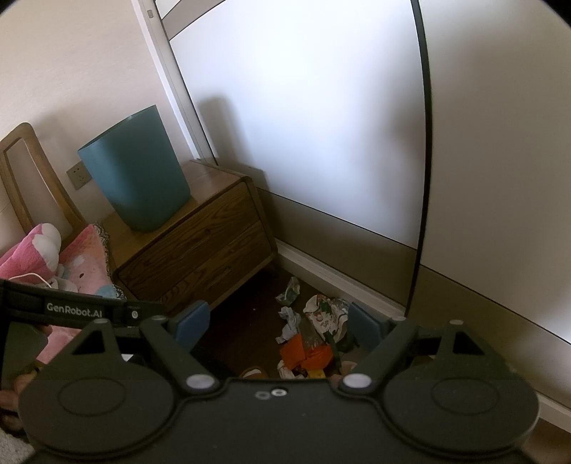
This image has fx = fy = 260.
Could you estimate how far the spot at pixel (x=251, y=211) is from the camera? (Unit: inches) Around 33.5 in.
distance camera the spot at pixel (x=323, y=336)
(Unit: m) Around 0.819 m.
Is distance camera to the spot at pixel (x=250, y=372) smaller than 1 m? Yes.
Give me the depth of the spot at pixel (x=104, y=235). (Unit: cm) Around 74.3 cm.
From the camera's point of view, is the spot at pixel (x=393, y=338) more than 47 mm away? Yes.
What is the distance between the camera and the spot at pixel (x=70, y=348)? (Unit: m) Around 0.060 m.
